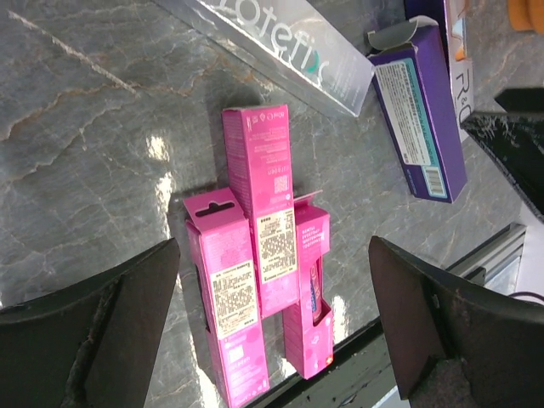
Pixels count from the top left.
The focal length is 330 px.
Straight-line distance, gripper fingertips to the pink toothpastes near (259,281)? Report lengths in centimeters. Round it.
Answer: ~11 centimetres
